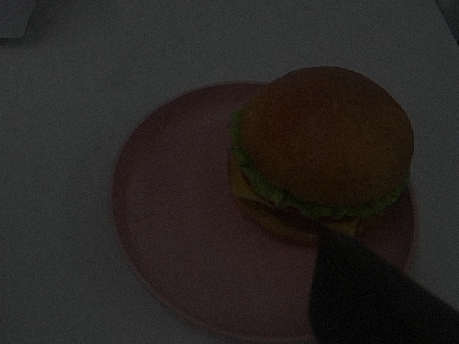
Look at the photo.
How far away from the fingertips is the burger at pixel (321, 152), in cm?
24 centimetres

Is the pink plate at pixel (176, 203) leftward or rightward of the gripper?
right

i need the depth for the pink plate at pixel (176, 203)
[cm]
42 centimetres

